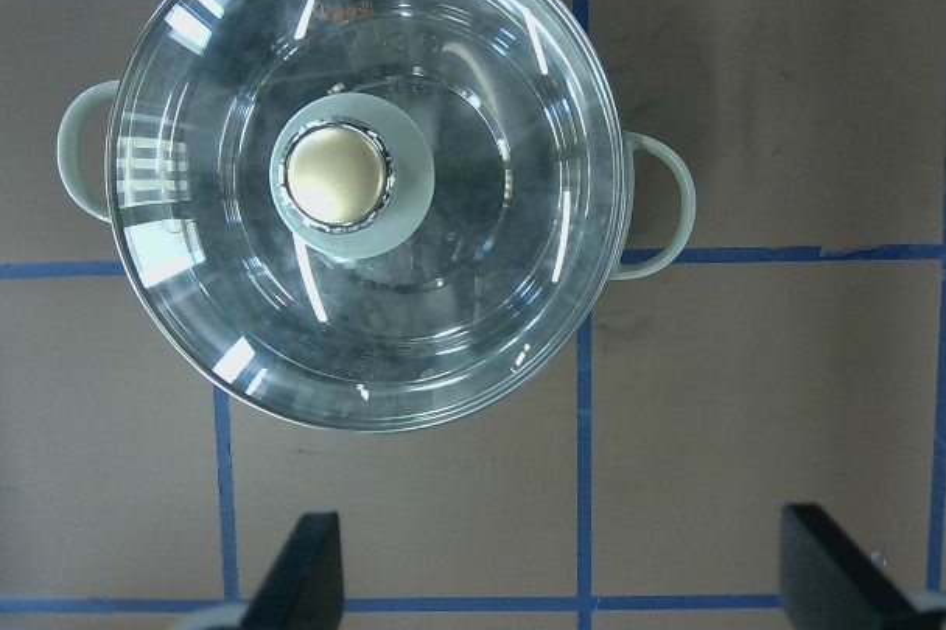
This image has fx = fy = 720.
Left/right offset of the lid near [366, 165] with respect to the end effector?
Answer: Left 6.3 cm
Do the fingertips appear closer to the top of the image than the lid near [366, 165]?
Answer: No
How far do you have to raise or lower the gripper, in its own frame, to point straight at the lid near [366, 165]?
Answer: Up 8.2 cm
